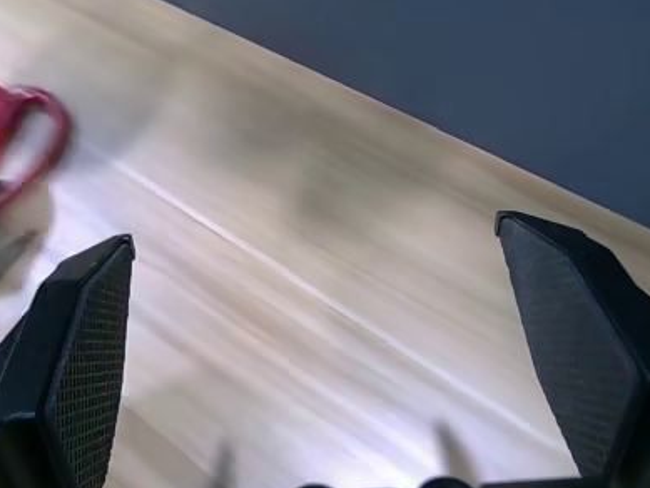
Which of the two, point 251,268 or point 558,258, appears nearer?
point 558,258

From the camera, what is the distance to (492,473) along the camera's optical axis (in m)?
0.238

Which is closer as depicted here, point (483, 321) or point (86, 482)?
point (86, 482)

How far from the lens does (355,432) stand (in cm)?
24.7

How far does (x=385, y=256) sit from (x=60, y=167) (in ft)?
0.537

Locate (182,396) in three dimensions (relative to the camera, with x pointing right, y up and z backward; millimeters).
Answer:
(-56, -60, -258)

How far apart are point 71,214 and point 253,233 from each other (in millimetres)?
88

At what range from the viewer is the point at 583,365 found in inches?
3.83

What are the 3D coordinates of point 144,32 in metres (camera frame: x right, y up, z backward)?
(-0.100, 0.117, -0.351)

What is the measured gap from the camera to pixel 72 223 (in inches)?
11.72

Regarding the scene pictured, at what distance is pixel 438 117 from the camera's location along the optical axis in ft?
0.974

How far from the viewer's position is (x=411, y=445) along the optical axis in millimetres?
243

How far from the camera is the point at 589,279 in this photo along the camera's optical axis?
0.320 feet

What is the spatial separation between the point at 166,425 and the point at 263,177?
11.5 cm

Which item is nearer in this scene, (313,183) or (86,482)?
(86,482)

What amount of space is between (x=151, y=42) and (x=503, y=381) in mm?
246

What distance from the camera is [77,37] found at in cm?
35.4

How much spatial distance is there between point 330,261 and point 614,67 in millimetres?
129

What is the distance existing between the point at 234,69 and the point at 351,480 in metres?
0.205

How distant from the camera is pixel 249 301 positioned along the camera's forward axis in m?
0.274

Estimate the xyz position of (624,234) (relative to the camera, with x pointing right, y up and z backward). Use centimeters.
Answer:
(12.0, 0.4, -27.3)
